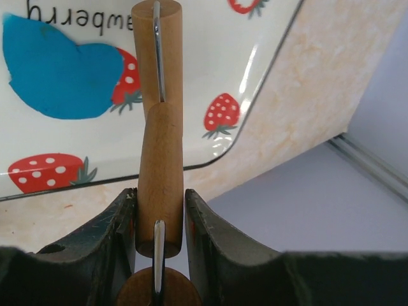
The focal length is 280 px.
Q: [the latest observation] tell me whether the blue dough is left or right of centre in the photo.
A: left
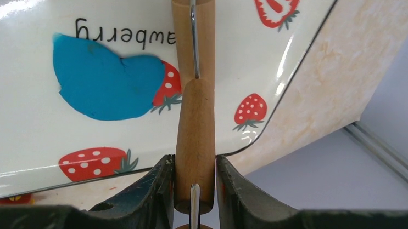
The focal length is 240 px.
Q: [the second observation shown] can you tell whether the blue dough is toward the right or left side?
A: left
